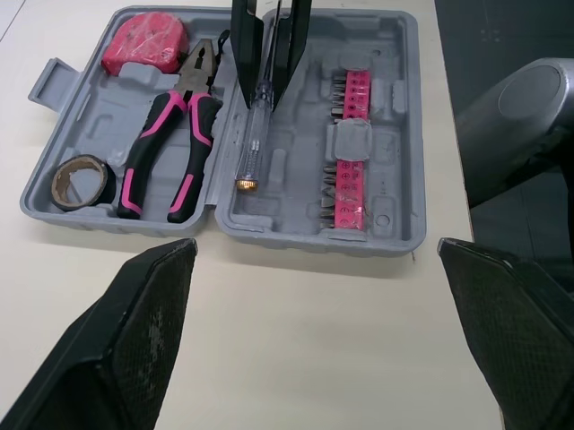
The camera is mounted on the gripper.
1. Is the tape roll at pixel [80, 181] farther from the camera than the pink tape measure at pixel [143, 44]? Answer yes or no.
No
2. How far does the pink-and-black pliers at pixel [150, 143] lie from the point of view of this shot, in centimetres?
23.2 centimetres
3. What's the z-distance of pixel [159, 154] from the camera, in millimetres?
240 millimetres
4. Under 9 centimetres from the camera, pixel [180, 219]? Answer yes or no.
No
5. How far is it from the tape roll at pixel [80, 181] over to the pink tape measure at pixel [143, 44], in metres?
0.120 metres
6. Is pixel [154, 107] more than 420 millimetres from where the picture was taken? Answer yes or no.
No
